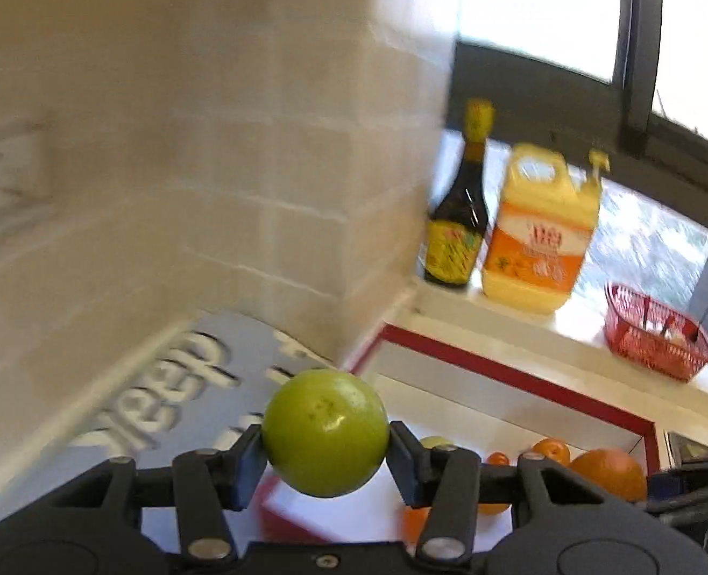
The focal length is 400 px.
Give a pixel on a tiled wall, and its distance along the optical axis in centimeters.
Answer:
(163, 175), 36.8 centimeters

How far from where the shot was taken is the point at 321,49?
11.41 inches

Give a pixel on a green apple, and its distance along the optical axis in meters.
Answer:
[326, 432], 0.117 meters

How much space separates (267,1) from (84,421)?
1.362 feet

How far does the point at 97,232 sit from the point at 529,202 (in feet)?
1.656

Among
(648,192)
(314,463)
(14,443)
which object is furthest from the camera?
(648,192)

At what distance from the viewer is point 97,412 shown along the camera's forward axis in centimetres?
31.4

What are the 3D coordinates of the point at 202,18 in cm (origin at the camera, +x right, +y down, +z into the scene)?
(-13.7, -26.5, 31.1)

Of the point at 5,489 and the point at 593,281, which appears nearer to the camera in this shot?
the point at 5,489

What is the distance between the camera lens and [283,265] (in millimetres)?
388

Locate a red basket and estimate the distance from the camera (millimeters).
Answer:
[655, 339], 455 millimeters

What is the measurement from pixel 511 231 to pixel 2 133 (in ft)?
1.873

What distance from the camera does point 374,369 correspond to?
41.3cm

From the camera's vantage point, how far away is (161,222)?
38.3 centimetres

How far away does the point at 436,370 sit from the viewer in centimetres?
40.0

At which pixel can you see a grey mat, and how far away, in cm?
[196,390], 35.7 cm

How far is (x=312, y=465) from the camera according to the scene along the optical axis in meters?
0.115

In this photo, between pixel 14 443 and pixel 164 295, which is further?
pixel 164 295

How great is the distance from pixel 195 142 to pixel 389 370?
31.0 centimetres

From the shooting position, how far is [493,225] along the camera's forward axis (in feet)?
1.782

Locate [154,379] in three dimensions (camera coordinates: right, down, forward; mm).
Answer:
(-190, 86, 347)

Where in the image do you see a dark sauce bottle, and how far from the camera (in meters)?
(458, 212), 0.546 meters

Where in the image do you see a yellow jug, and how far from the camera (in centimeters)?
(539,228), 50.9 centimeters
